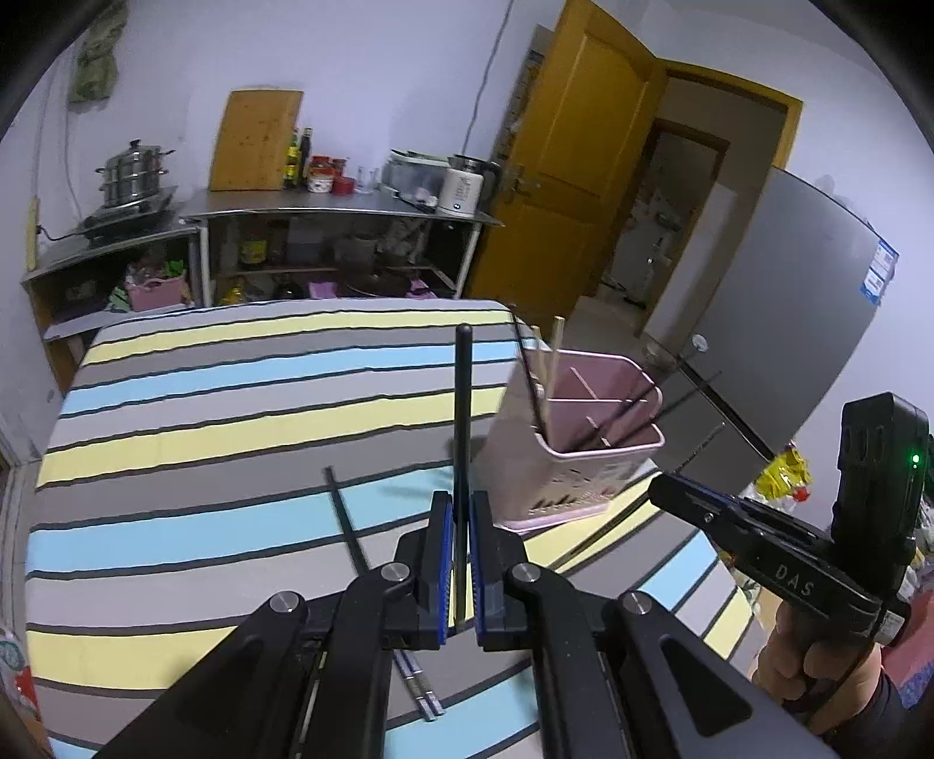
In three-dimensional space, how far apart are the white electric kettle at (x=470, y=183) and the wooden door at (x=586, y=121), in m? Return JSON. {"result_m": 0.740}
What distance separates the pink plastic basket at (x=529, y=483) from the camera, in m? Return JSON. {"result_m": 0.285}
